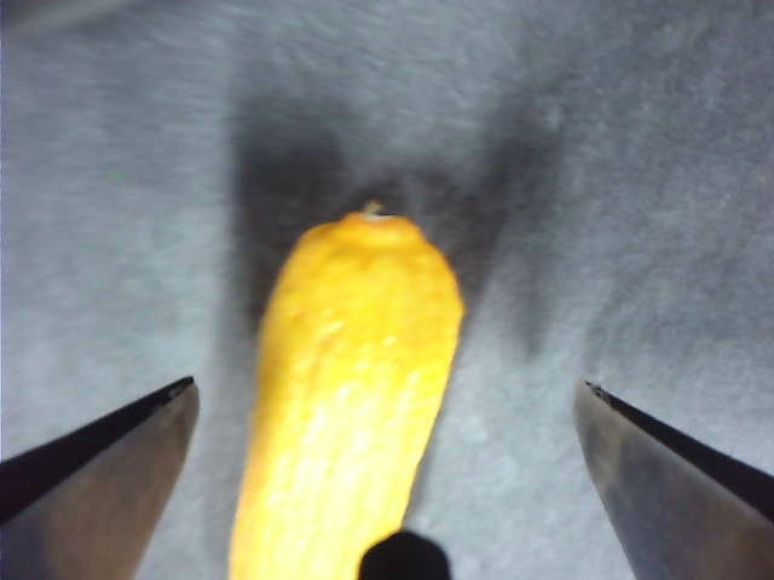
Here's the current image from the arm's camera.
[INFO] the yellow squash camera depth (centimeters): 10.5
